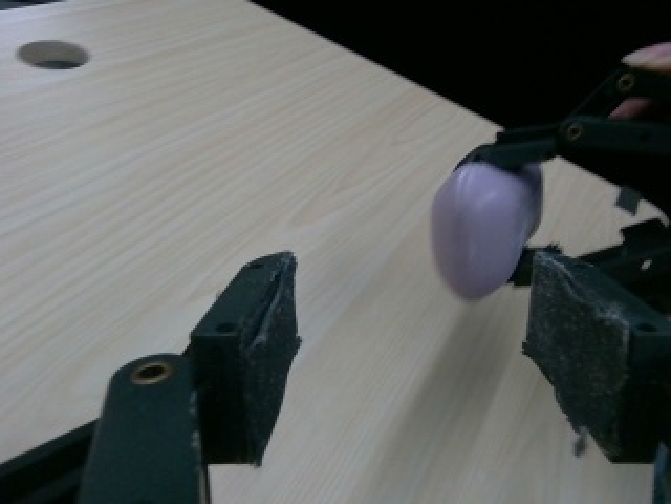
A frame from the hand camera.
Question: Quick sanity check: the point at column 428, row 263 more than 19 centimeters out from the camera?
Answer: Yes.

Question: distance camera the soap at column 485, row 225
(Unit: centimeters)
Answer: 15.9 centimeters.

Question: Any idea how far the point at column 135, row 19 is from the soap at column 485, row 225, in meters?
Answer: 0.474 meters.

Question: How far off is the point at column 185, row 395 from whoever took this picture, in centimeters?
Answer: 6.4 centimeters.

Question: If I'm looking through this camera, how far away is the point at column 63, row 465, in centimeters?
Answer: 6.4 centimeters.

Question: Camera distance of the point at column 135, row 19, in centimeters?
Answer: 48.5 centimeters.

